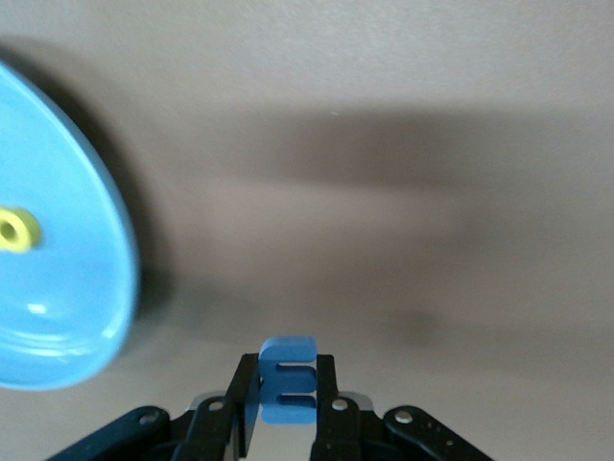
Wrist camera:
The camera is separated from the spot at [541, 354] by 18.7cm.
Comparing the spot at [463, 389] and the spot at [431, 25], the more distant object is the spot at [463, 389].
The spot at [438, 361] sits 19.9cm from the camera.
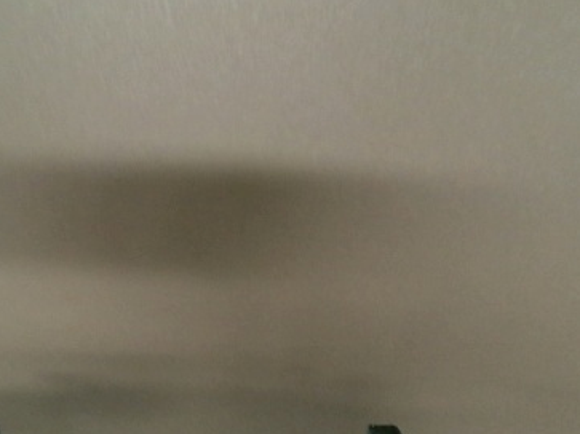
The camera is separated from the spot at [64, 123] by 17.2cm.
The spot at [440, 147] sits 19.2cm from the camera.
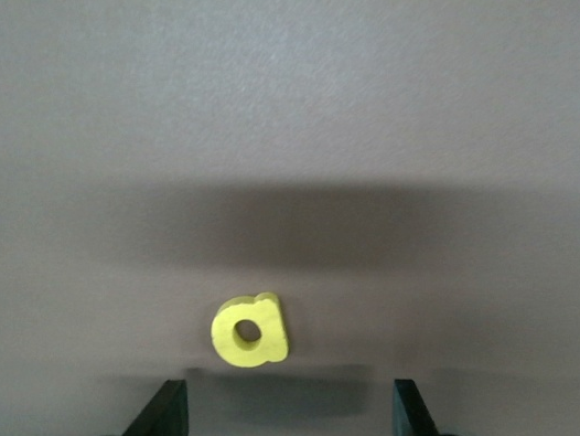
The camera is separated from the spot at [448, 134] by 14.0cm.
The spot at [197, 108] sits 14.2cm from the camera.
